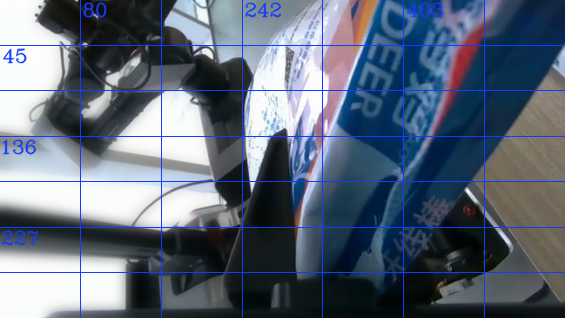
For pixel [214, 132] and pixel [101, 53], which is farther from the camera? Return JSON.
{"estimate": "pixel [214, 132]"}

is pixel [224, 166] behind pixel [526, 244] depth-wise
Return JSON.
{"estimate": true}

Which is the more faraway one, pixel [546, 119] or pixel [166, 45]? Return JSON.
{"estimate": "pixel [166, 45]"}

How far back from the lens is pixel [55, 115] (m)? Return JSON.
{"estimate_m": 0.520}

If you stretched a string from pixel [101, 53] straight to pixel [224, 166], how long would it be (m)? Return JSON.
{"estimate_m": 0.260}

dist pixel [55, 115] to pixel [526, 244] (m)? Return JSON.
{"estimate_m": 0.715}

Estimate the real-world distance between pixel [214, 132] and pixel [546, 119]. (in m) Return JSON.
{"estimate_m": 0.469}

